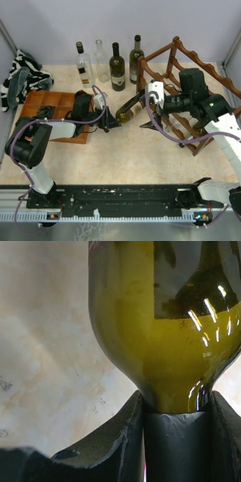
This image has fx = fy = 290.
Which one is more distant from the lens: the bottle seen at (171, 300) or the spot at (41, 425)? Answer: spot at (41, 425)
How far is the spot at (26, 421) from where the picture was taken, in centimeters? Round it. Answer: 17
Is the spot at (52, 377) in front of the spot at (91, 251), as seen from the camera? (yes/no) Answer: No
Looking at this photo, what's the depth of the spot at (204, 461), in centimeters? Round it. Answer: 11
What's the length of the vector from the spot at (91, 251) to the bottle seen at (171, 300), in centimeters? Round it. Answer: 4
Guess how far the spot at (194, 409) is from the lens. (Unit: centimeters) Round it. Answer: 11
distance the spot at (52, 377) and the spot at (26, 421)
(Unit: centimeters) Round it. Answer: 3
